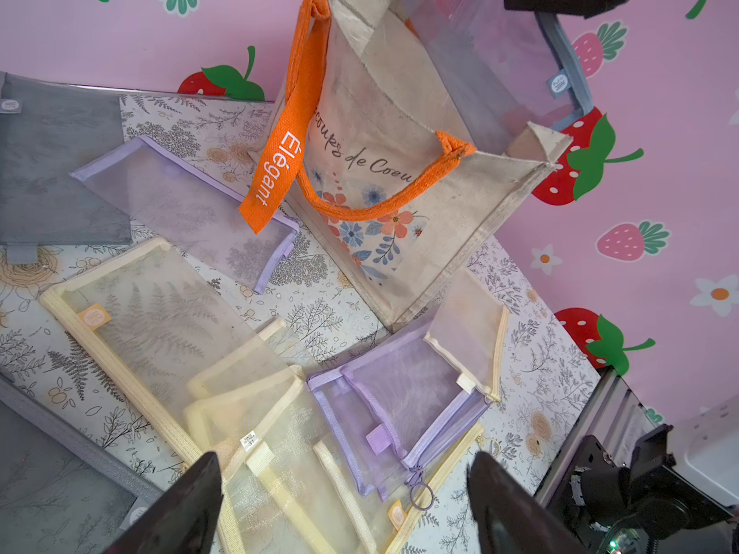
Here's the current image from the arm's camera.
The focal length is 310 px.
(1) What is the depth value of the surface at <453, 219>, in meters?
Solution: ~0.326 meters
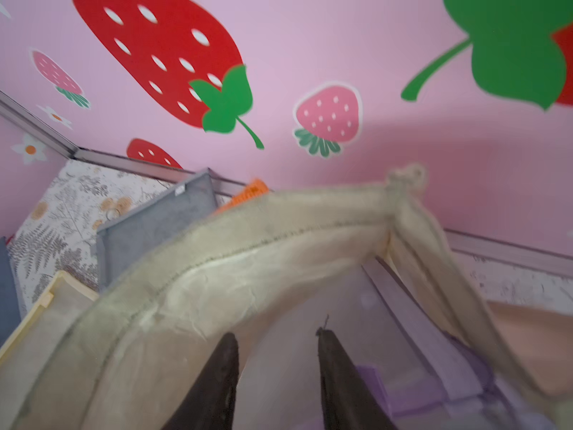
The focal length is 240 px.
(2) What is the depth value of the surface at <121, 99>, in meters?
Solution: ~0.334 meters
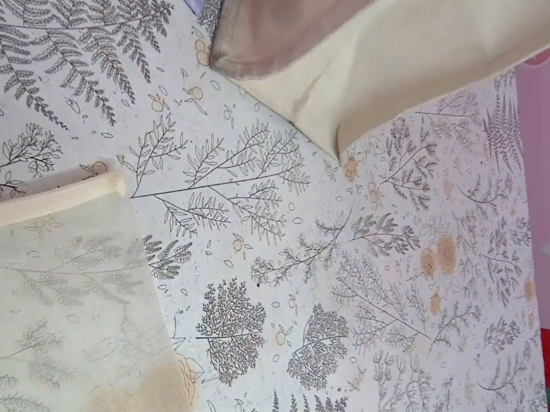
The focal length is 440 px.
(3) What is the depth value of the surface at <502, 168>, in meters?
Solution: ~0.632 meters
